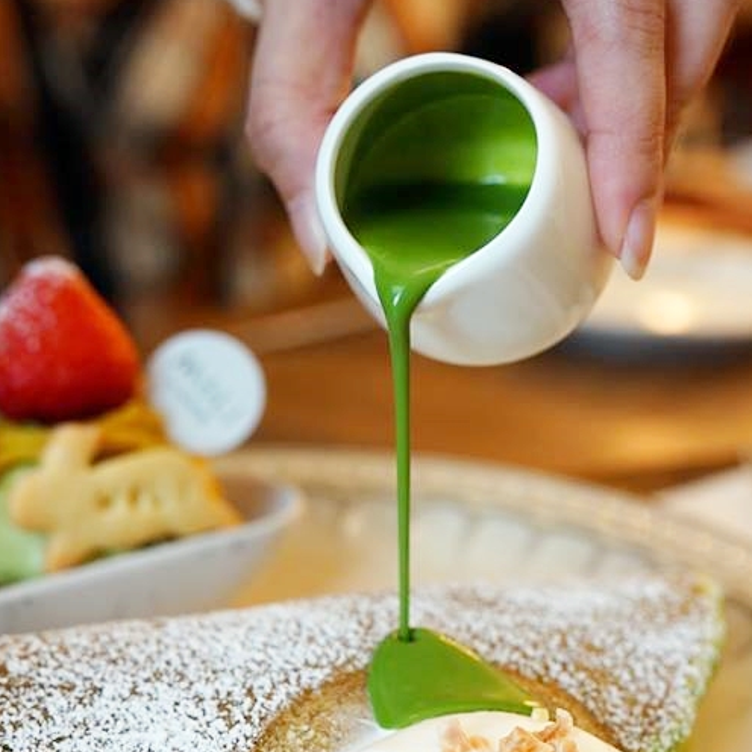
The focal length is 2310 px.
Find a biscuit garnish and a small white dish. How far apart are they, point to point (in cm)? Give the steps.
Biscuit garnish: pixel (112, 496), depth ≈ 46.9 cm
Small white dish: pixel (531, 241), depth ≈ 37.3 cm
Difference in the image plane ≈ 9.0 cm
Depth difference = 46.9 − 37.3 = 9.6 cm
Straight-line distance = √(difference in the image plane² + depth difference²) = √(9.0² + 9.6²) = 13.2 cm
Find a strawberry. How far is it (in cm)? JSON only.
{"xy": [53, 347], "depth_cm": 47.5}
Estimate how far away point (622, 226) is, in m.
0.384
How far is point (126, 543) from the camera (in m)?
0.471
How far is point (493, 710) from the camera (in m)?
0.387
